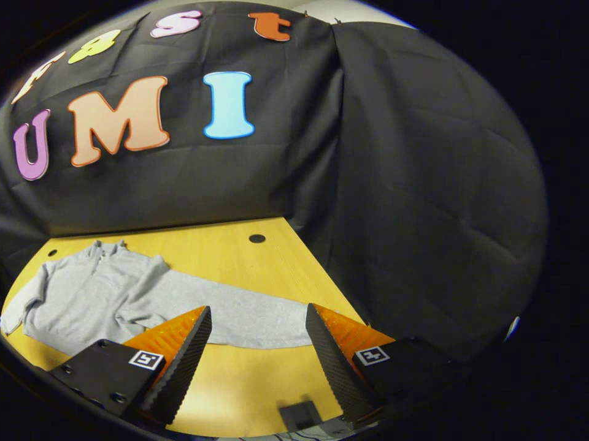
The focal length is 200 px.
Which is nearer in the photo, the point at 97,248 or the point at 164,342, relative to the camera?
the point at 164,342

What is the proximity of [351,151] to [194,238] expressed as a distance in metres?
0.832

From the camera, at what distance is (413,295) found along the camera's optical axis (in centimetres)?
65.8

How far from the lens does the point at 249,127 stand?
66.3cm

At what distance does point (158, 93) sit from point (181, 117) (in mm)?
158

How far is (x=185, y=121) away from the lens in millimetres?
534

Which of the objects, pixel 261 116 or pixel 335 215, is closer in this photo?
pixel 261 116

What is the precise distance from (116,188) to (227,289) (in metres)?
0.583

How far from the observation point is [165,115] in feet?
1.591

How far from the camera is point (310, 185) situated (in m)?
0.932

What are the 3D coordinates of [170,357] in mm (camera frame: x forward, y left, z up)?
(56, 53, -74)

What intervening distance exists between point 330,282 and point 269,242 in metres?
0.271

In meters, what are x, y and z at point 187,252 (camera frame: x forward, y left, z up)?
(0.539, 0.329, -0.115)

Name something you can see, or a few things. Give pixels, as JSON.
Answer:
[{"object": "small dark block", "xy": [300, 416]}]

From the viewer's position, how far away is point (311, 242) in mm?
1086

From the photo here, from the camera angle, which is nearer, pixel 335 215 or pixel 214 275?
pixel 214 275

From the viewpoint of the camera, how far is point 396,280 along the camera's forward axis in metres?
0.745

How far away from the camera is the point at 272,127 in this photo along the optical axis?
27.70 inches
